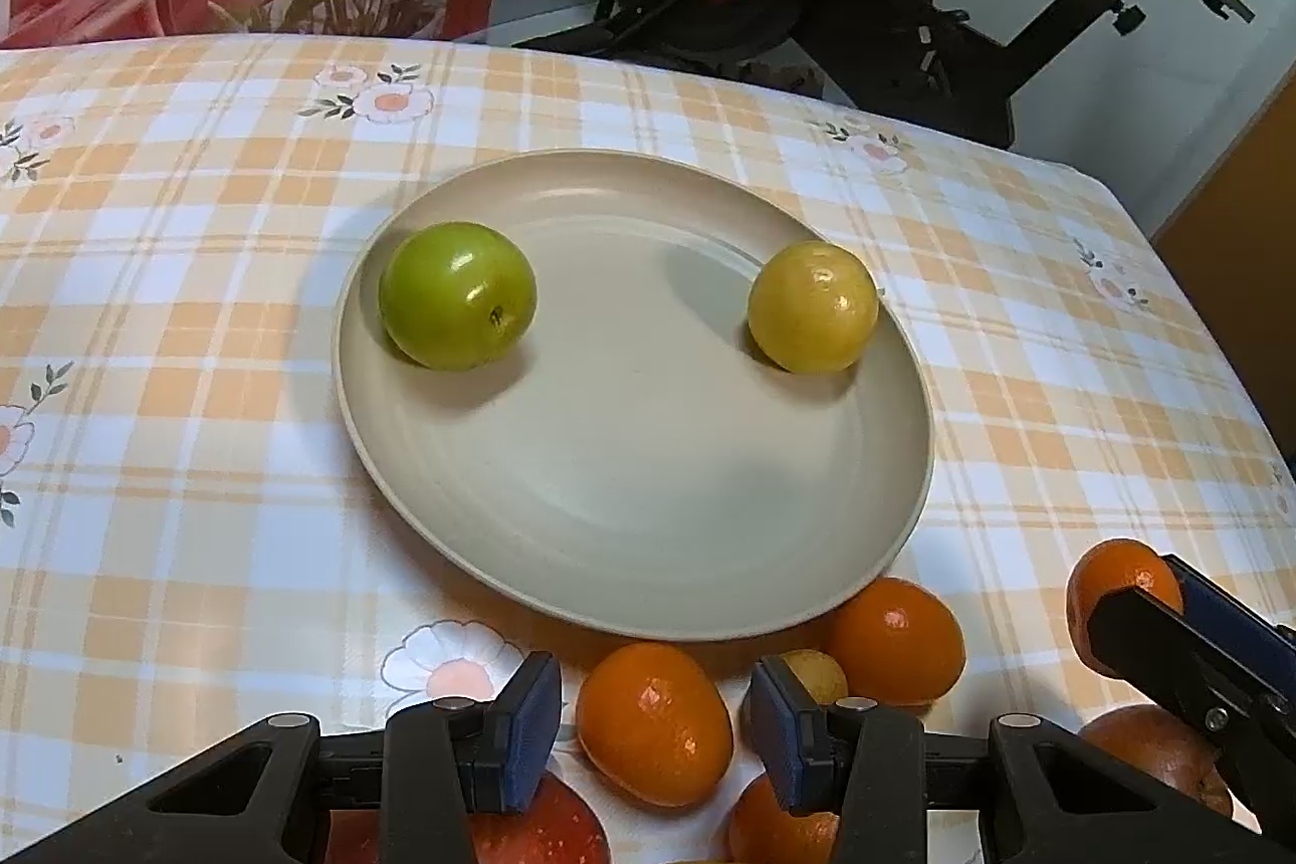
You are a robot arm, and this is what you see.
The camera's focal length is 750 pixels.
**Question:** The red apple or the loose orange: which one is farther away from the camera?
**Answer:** the loose orange

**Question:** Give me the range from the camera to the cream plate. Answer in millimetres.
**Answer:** 215 millimetres

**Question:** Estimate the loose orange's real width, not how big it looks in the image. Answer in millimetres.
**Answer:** 33 millimetres

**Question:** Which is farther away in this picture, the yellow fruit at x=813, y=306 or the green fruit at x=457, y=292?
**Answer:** the yellow fruit

